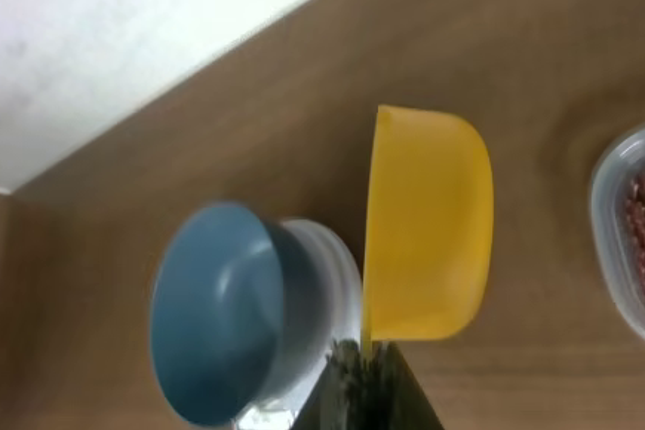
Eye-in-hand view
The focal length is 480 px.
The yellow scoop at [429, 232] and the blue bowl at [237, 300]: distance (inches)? roughly 15.0 in
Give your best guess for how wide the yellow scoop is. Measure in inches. roughly 1.0 in
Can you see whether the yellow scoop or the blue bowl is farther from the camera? the blue bowl
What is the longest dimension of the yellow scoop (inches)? roughly 1.9 in
